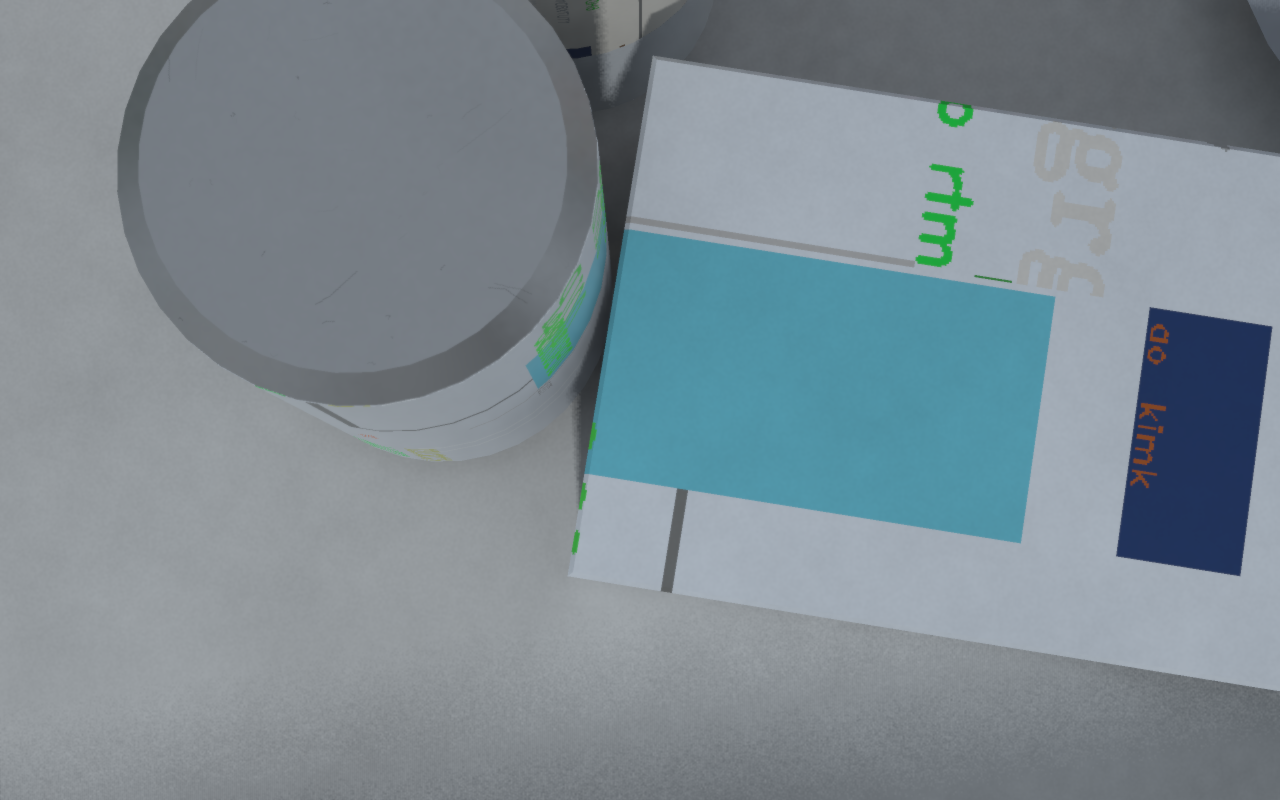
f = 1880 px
**Question:** How far is the can located at (x=375, y=212) from where the picture was taken? Round it.
**Answer:** approximately 10 inches

**Question:** How far is point (x=274, y=249) from where the picture was taken? Round it.
**Answer:** approximately 10 inches

**Question:** How far is point (x=605, y=416) from where the picture was taken? Round it.
**Answer:** approximately 12 inches

**Question:** How far is point (x=832, y=629) from where the picture was taken? Round it.
**Answer:** approximately 14 inches

**Question:** How far is point (x=1242, y=413) from where the picture was taken? Round it.
**Answer:** approximately 12 inches

**Question:** How far is point (x=103, y=585) from where the picture was taken? Round it.
**Answer:** approximately 15 inches

**Question:** Distance, point (x=832, y=629) to point (x=605, y=416)? Round it.
**Answer:** approximately 3 inches

